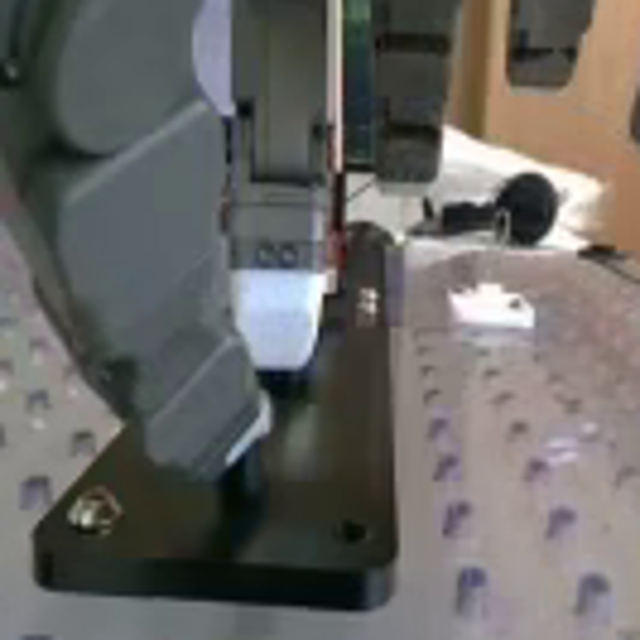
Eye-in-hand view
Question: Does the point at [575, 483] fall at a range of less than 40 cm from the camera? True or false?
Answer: true

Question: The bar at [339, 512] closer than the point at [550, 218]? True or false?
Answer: true

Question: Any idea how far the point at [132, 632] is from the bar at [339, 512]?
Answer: around 43 mm

